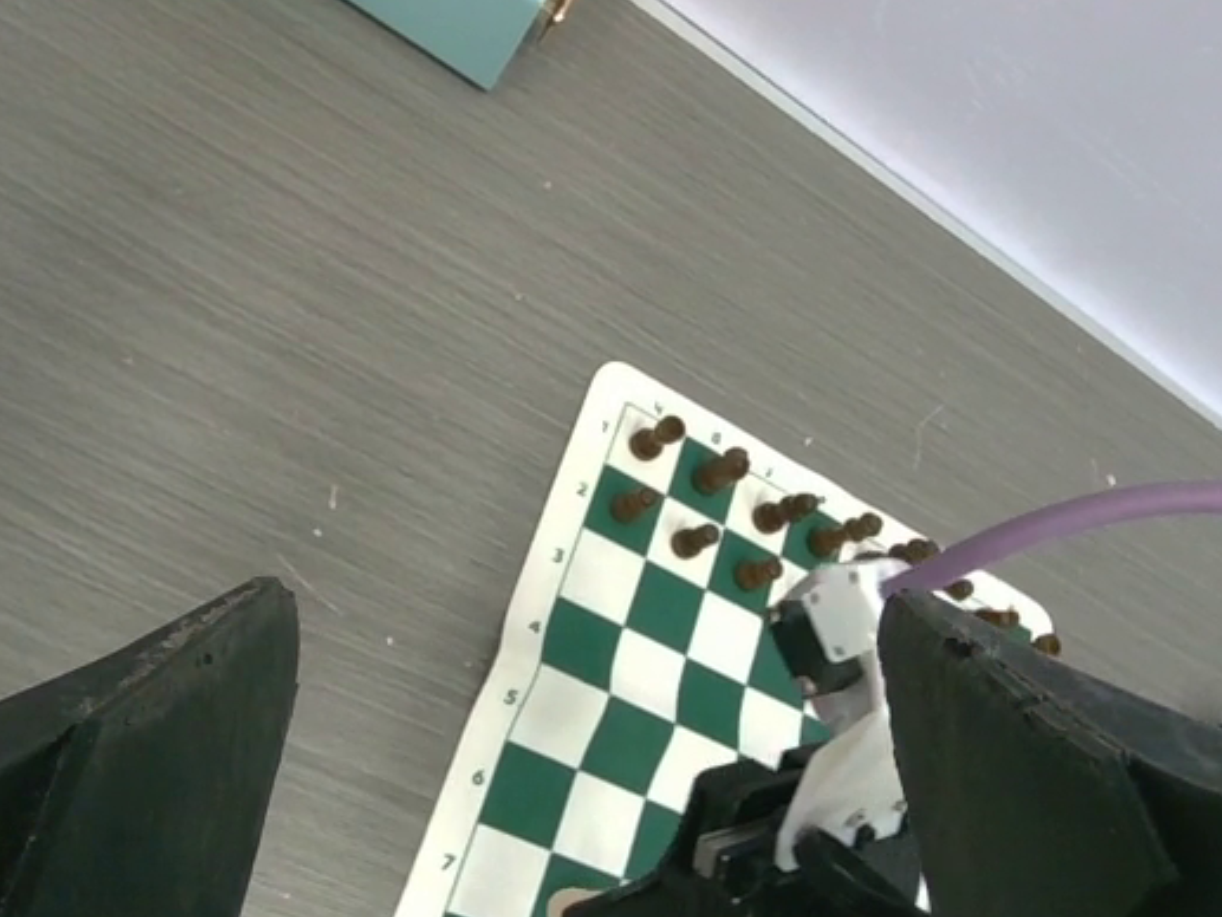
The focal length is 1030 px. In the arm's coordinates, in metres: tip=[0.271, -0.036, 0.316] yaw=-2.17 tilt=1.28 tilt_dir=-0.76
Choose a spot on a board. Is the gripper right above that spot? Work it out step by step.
Board: pixel (641, 688)
Where the gripper would land: (230, 772)
Offset right in the picture ≈ 0.181 m
Offset up in the picture ≈ 0.046 m
Picture right, in the arm's axes = (cos(yaw), sin(yaw)) = (cos(-2.17), sin(-2.17)) = (-0.564, -0.826)
Picture up, in the arm's axes = (-sin(yaw), cos(yaw)) = (0.826, -0.564)
Move = offset right * picture right + offset up * picture up = 0.181 * (-0.564, -0.826) + 0.046 * (0.826, -0.564) = (-0.064, -0.175) m
Goal = tip + move = (0.271, -0.036) + (-0.064, -0.175) = (0.207, -0.211) m
Length of the move = sqrt((-0.064)^2 + (-0.175)^2) = 0.186 m
Lined up (within 0.02 m)? 0.186 >= 0.02, so no
